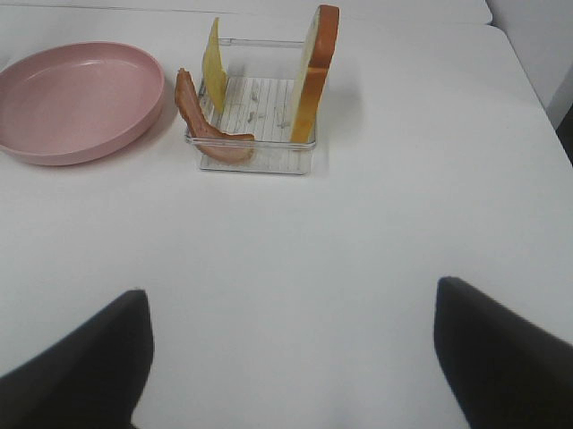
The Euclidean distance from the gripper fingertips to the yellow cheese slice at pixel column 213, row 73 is 449 mm.
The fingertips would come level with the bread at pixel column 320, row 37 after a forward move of 345 mm.
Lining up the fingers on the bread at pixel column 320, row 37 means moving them 39 mm to the right and 63 mm up.
